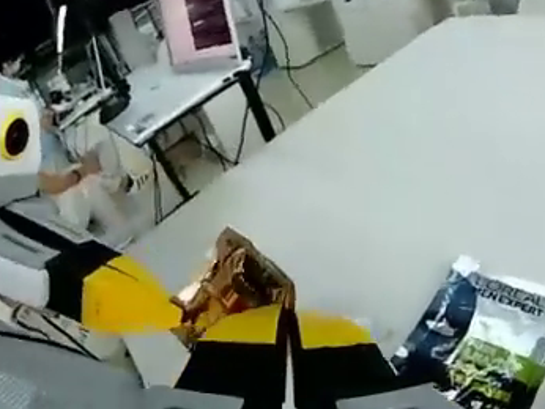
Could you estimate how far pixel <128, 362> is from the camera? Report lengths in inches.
Around 12.4 inches.
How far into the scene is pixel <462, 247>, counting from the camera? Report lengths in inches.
Around 10.6 inches.
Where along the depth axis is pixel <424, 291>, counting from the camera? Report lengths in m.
Around 0.255 meters.
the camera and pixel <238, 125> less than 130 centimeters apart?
No.
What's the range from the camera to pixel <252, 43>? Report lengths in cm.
Around 390.6 centimeters.
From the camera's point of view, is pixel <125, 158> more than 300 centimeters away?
No.
